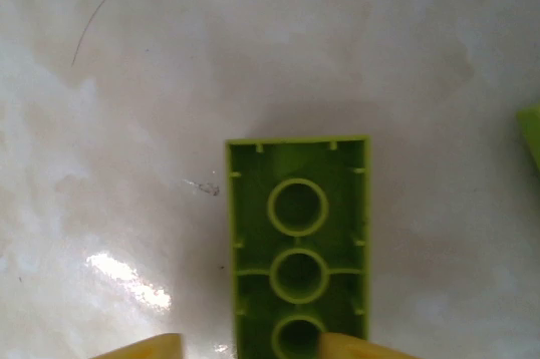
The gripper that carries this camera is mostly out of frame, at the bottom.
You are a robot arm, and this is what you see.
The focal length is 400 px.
in-plane offset from the tool axis to the lime green lego located at [300, 260]: 0.012 meters right; 0.018 meters up.
forward end effector travel left to the lime green lego located at [300, 260]: 0.013 meters.
